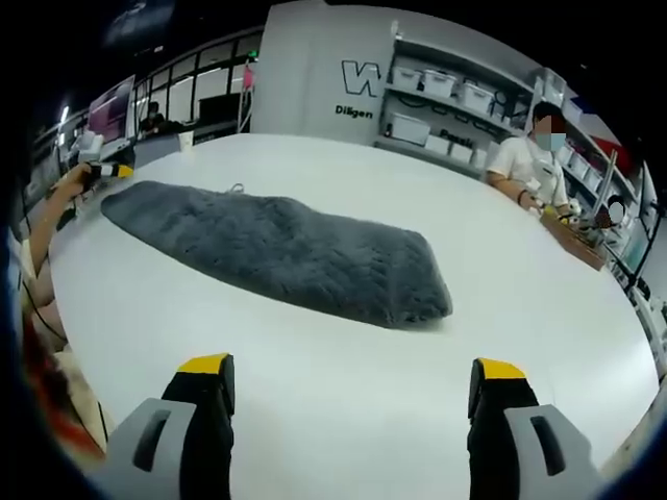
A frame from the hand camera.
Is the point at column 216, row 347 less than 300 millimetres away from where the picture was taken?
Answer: Yes.
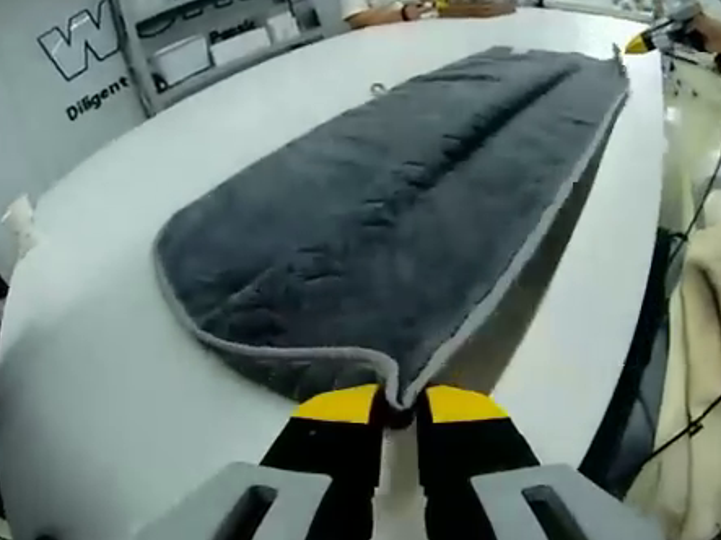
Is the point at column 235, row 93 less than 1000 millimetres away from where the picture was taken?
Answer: Yes.
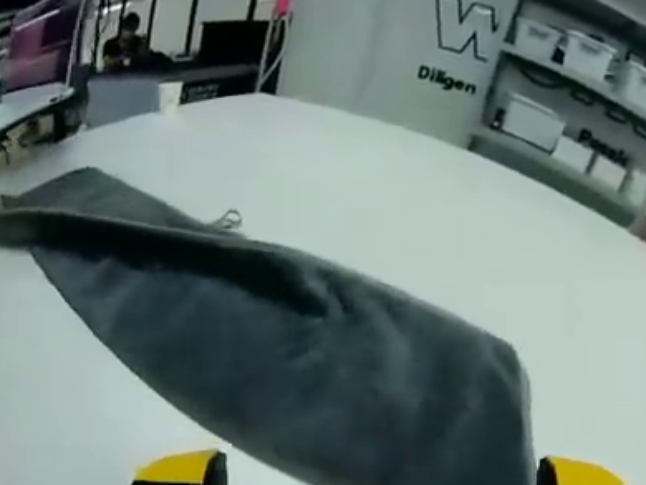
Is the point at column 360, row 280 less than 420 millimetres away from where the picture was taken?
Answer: Yes.
